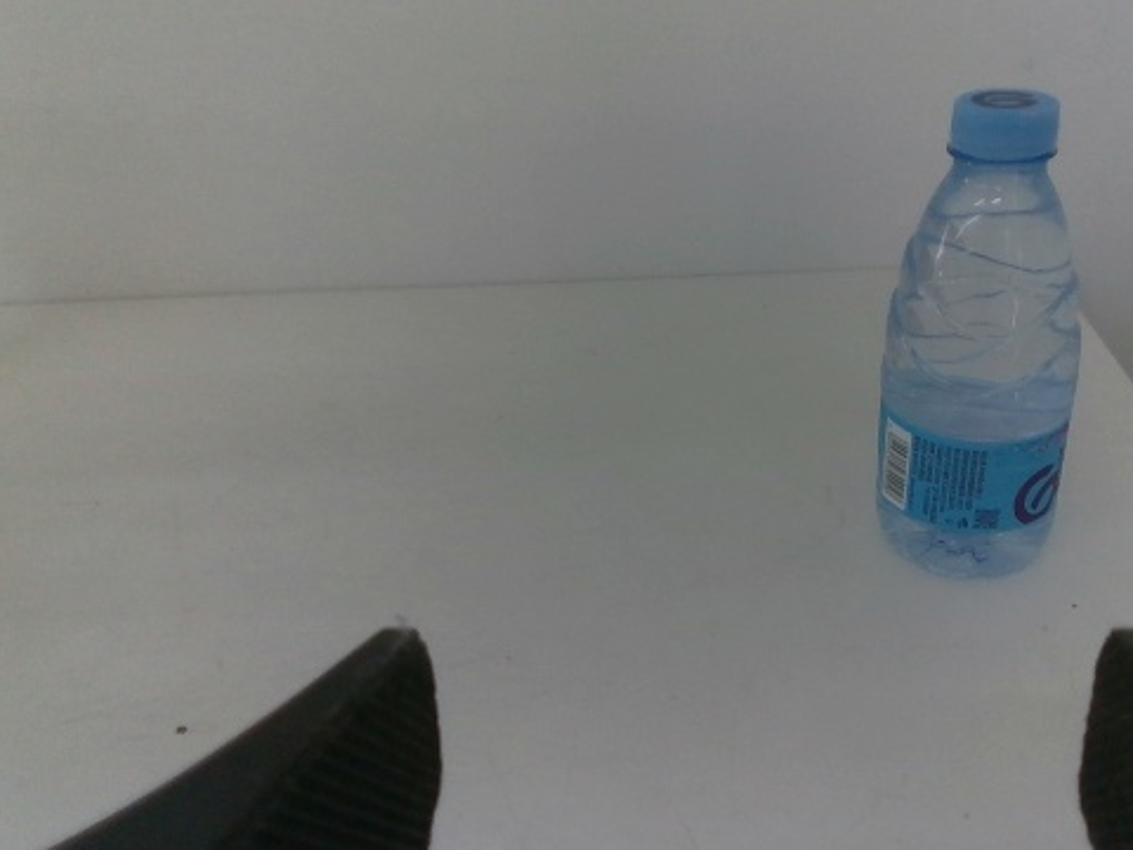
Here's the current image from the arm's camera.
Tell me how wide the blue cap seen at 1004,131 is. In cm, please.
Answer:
About 3.0 cm across.
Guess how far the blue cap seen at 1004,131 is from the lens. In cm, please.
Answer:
Close to 31.1 cm.
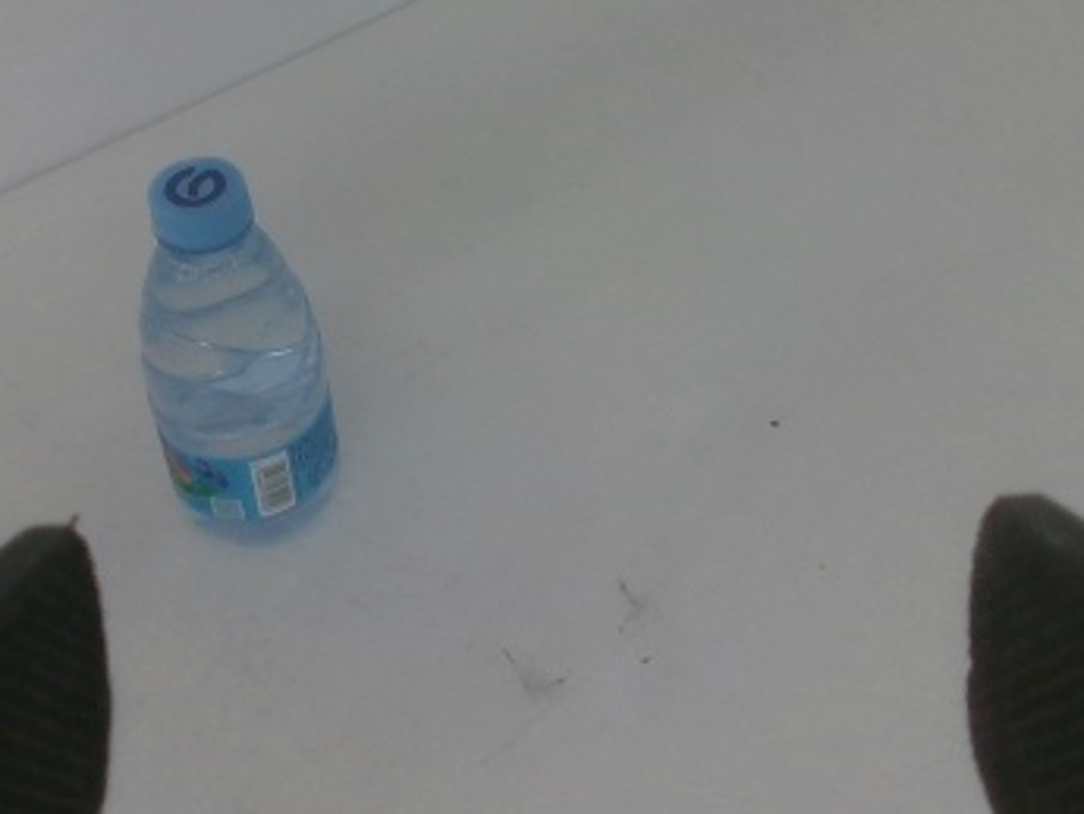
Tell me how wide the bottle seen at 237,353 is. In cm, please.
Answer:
About 6.1 cm across.
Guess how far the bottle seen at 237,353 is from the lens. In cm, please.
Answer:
Close to 47.9 cm.
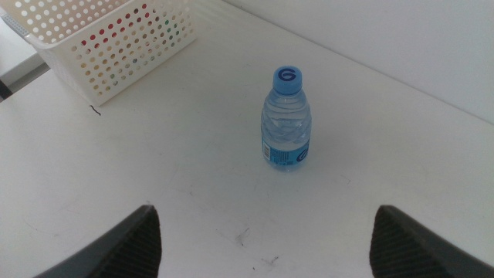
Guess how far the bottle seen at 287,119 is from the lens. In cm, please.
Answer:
Close to 42.6 cm.
